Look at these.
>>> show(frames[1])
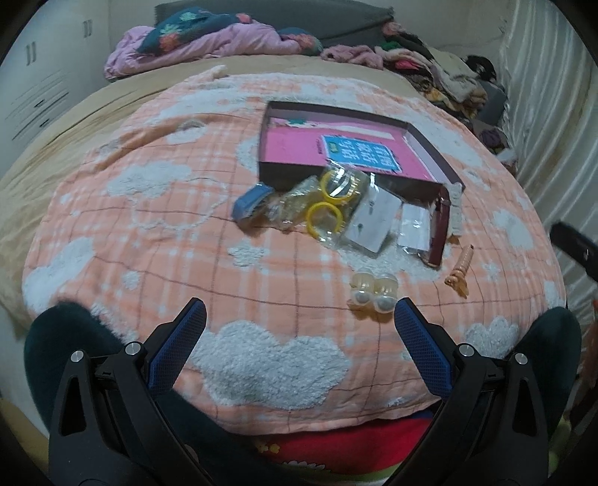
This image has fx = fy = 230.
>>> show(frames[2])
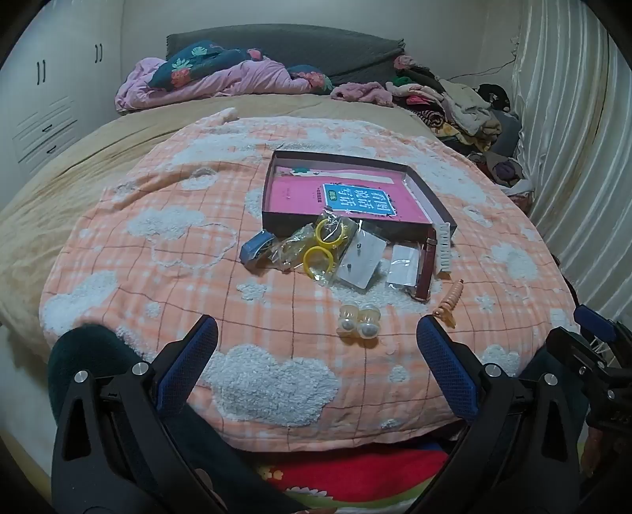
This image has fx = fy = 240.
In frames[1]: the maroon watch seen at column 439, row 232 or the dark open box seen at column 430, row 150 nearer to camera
the maroon watch
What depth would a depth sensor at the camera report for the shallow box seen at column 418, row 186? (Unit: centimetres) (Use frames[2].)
46.5 centimeters
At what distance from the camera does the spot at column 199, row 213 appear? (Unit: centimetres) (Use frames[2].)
35.0 centimeters
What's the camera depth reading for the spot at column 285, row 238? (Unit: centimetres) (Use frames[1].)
23.5 centimeters
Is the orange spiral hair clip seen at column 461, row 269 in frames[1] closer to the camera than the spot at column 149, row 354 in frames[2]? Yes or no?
no
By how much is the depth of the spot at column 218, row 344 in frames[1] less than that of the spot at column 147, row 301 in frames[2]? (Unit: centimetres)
6.2 centimeters
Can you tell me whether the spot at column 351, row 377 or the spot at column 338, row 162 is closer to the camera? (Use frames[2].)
the spot at column 351, row 377
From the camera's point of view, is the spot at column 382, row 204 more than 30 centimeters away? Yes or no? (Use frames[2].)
yes
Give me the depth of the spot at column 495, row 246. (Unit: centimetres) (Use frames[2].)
38.2 centimeters
